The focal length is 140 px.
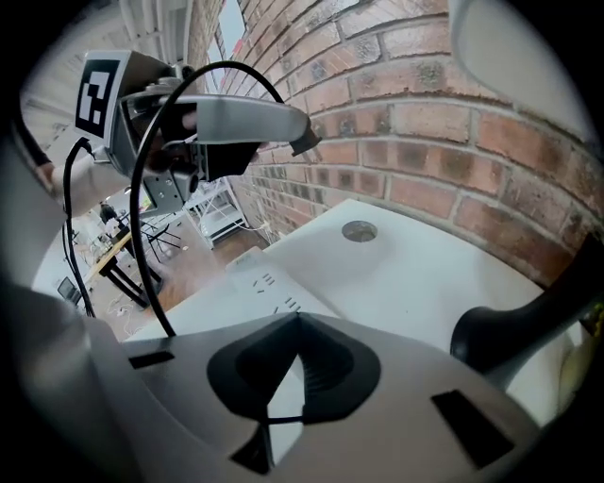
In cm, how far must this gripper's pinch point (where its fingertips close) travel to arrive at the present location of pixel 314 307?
2.8

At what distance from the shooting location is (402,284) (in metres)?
0.138

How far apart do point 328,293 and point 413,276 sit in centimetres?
10.4

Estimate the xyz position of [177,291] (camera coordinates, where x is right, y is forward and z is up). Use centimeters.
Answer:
(-131.3, 118.9, -55.2)

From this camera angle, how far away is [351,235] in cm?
22.1

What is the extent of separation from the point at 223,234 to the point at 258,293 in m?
1.856

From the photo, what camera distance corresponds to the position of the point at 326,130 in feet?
0.862

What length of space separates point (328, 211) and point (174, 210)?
0.851 ft

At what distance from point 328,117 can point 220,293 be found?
1.237 ft

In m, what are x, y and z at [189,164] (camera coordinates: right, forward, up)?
(-0.097, 0.096, 0.066)

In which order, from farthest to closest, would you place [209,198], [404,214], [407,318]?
[209,198], [404,214], [407,318]

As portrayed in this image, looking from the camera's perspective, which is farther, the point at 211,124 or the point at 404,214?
the point at 404,214

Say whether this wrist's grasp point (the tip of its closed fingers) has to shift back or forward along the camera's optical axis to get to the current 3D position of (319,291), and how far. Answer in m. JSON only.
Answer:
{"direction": "forward", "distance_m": 0.052}

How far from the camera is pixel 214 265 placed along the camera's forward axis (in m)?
1.394

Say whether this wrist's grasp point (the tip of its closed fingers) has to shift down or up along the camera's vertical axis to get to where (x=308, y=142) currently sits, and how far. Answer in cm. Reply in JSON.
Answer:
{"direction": "up", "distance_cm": 12.9}

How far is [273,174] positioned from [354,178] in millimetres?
398

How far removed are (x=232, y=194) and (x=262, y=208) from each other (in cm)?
88.2

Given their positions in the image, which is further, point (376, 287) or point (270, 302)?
point (376, 287)

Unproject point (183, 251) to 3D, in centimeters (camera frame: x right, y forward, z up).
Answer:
(-174.7, 176.3, -16.6)

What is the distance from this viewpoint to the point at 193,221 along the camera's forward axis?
1441 mm

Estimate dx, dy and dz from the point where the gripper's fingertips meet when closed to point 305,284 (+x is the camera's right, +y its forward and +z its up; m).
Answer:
(0.012, 0.063, -0.001)

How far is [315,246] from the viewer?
0.219m

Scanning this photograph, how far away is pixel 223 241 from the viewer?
1697 millimetres

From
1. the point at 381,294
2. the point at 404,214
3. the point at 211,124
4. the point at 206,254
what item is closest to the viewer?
the point at 211,124

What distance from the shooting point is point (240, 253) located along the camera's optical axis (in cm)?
146.0

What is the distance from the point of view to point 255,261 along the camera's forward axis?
6.70 inches

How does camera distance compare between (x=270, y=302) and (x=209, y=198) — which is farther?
(x=209, y=198)
